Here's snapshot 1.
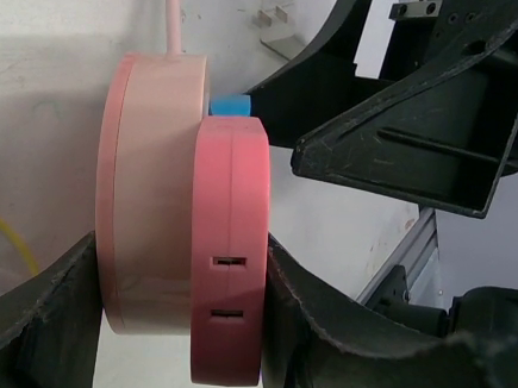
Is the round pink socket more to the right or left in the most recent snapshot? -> left
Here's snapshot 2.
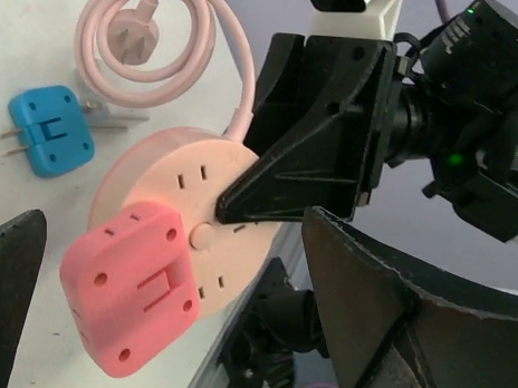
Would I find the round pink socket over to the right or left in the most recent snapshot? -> left
